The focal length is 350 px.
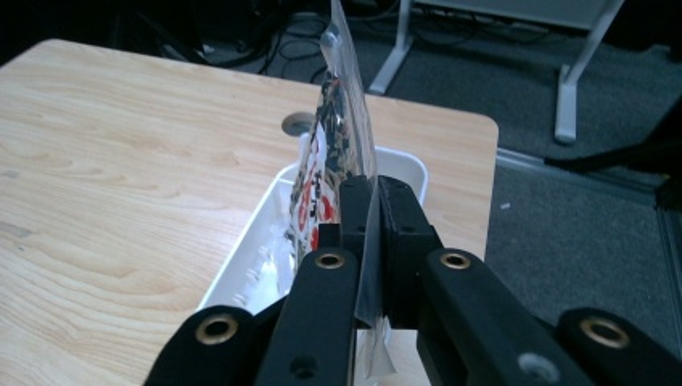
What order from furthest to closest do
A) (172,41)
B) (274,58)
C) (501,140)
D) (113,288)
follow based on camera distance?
1. (274,58)
2. (172,41)
3. (501,140)
4. (113,288)

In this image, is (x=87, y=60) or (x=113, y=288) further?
(x=87, y=60)

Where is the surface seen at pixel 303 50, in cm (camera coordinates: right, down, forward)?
(-17.5, -67.0, 164.6)

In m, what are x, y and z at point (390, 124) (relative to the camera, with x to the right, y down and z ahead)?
(0.065, -0.089, 0.457)

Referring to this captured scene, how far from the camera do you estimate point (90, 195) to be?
16.03 inches

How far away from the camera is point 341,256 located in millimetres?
74

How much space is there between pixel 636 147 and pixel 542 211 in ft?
1.024

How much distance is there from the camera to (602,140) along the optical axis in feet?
4.083

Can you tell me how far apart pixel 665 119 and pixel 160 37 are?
1788 mm

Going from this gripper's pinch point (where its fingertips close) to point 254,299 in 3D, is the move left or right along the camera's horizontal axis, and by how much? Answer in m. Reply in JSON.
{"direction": "left", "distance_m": 0.088}

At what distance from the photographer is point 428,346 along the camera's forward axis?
0.239ft

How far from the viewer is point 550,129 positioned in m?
1.288

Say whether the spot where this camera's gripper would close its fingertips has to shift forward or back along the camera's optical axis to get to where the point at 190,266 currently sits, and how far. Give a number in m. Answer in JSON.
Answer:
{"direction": "forward", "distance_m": 0.235}

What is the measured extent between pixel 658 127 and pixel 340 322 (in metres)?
1.348

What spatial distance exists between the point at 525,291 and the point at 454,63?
41.06 inches

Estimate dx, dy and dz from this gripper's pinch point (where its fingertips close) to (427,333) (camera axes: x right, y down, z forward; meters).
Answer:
(0.010, 0.023, -0.039)

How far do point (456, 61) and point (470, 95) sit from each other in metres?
0.239

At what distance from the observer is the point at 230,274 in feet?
0.980

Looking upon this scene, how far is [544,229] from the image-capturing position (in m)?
1.038

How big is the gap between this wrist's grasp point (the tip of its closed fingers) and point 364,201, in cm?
1.7

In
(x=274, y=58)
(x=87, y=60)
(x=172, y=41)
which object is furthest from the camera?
(x=274, y=58)

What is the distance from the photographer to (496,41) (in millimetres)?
1643

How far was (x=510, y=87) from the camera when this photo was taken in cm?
143.8

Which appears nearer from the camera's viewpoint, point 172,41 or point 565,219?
point 565,219

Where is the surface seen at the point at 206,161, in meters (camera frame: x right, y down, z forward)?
(-0.165, -0.038, 0.431)

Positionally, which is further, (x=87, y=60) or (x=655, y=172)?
(x=655, y=172)

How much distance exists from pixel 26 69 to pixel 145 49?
101.0 cm
